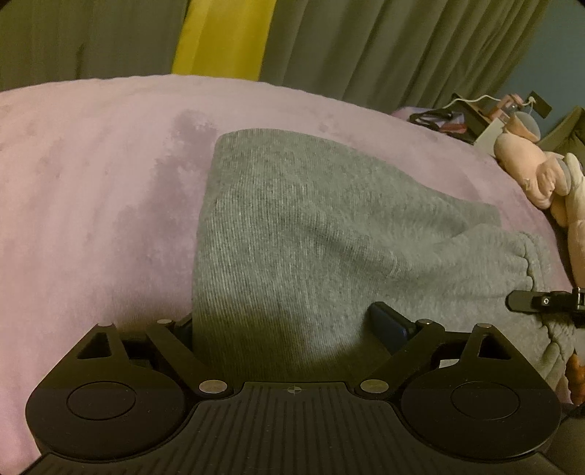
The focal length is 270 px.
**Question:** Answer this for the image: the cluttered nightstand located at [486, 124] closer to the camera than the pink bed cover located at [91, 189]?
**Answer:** No

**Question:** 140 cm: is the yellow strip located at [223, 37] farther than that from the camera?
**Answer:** No

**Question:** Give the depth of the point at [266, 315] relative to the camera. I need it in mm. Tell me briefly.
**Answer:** The distance from the camera to the point at [266, 315] is 117 mm.

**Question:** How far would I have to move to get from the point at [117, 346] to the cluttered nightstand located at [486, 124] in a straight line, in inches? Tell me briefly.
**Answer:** From the point at [117, 346] to the cluttered nightstand located at [486, 124] it is 56.3 in.

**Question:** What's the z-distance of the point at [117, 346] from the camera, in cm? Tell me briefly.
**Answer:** The point at [117, 346] sits 7.1 cm from the camera.

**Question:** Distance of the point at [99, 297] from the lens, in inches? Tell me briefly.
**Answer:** Measured from the camera, the point at [99, 297] is 4.8 in away.

